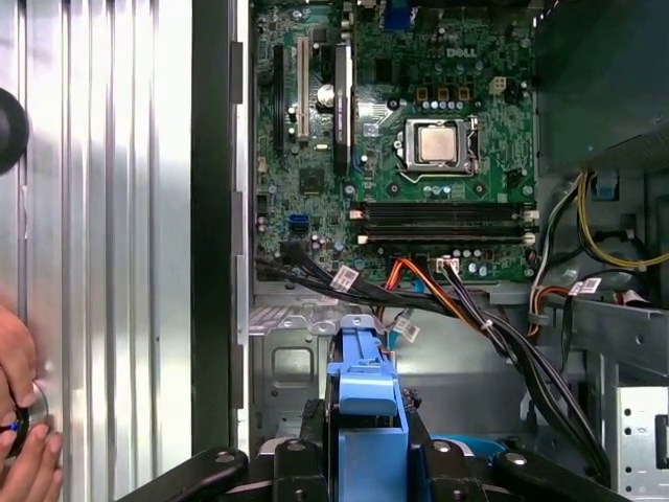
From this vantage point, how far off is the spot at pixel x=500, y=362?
0.376 m.
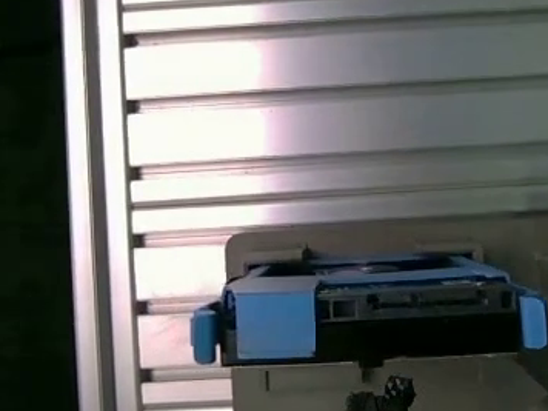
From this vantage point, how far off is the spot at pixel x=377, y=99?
0.351 m.
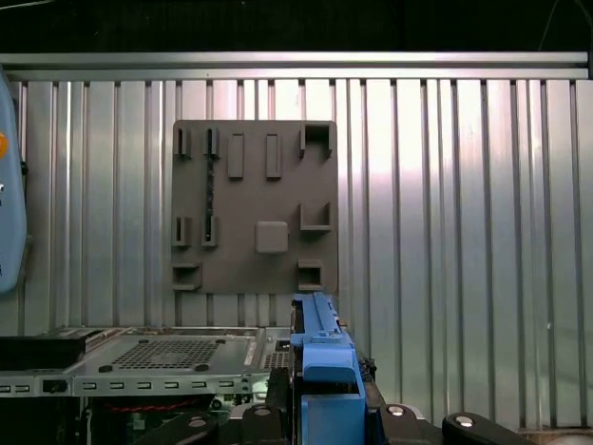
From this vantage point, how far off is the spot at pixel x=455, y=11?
1.320 m.
